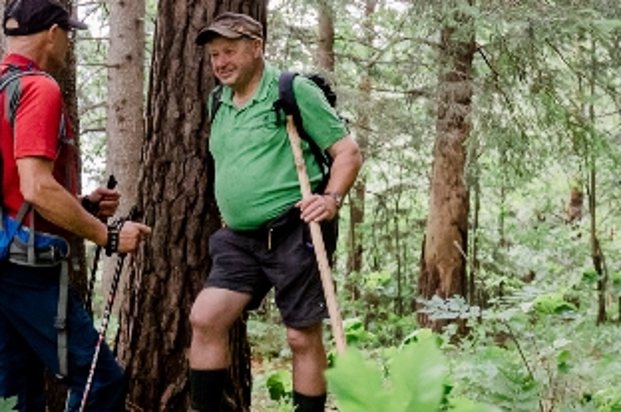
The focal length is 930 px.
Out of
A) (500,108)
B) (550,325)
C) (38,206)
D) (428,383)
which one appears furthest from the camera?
(500,108)

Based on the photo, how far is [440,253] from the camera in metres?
11.6

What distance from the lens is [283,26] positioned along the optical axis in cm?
1041

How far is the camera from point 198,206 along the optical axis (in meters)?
4.62

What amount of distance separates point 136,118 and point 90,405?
426 cm

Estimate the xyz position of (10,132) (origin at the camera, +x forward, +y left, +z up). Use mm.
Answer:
(3500, 1152, 283)

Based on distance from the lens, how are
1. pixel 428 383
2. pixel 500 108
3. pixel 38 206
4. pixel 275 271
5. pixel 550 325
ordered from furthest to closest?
1. pixel 500 108
2. pixel 550 325
3. pixel 275 271
4. pixel 38 206
5. pixel 428 383

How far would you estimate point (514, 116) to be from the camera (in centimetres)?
726

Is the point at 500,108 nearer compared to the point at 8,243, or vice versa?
the point at 8,243

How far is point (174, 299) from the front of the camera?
4700mm

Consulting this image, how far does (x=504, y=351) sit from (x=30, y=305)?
88.7 inches

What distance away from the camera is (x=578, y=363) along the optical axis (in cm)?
452

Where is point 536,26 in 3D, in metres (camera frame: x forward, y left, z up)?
(6.35, -1.53, 1.22)

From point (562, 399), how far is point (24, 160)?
2.09 m

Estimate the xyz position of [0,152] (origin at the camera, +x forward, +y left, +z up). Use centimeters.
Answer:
(350, 119, 21)

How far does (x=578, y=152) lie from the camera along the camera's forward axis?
705 centimetres

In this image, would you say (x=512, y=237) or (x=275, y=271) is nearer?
(x=275, y=271)

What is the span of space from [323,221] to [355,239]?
41.3ft

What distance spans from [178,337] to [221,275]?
1.86ft

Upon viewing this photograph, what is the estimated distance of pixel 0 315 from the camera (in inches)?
153

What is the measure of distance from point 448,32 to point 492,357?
20.2 ft

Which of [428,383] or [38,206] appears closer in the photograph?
[428,383]

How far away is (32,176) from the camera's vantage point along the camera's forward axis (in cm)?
339
